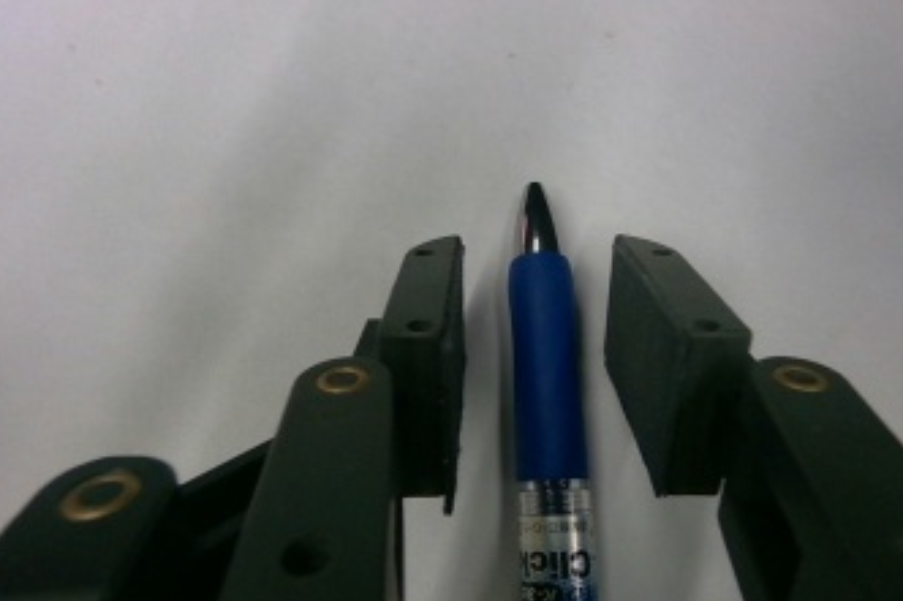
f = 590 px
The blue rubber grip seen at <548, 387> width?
0.4 inches
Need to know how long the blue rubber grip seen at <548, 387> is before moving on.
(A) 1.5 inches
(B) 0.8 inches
(A)
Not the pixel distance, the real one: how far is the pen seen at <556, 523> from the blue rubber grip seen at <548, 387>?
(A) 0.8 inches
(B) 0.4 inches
(A)
